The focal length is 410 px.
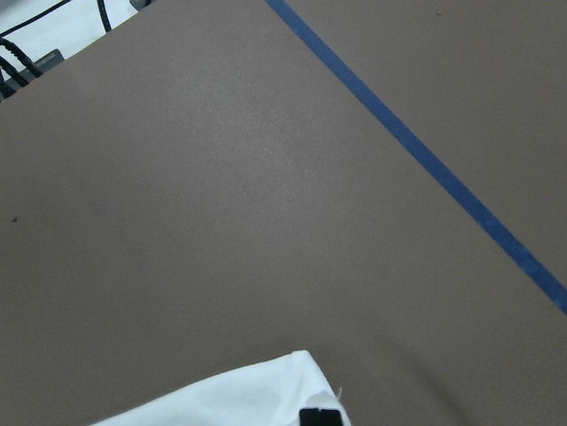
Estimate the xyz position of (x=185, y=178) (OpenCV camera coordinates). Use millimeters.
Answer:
(-60, -20, 247)

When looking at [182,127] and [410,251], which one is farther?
[182,127]

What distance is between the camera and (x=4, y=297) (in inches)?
9.18

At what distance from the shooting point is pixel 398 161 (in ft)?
0.789

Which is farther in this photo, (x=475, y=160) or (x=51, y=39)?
(x=51, y=39)

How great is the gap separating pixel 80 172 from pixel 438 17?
250mm

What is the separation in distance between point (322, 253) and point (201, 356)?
0.084 metres

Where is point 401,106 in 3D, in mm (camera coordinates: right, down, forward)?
(72, -64, 251)

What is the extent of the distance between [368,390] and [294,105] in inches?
6.61

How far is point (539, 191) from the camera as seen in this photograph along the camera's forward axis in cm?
22.9

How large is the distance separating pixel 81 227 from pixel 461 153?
0.747 feet

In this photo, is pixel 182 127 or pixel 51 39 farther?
pixel 51 39

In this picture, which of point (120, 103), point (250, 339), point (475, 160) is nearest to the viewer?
point (250, 339)

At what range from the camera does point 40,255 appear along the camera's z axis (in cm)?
23.9

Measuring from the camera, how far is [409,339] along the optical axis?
21.1 cm

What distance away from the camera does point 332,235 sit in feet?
0.753

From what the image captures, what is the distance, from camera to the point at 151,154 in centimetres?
25.3

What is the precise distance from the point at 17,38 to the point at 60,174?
0.234 metres

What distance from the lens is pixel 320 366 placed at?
0.209 metres

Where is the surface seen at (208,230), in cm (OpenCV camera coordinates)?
(-4.4, 1.1, 23.6)

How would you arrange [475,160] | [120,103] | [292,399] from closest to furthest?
[292,399], [475,160], [120,103]

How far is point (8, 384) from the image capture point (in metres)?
0.218

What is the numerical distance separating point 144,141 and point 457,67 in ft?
0.660
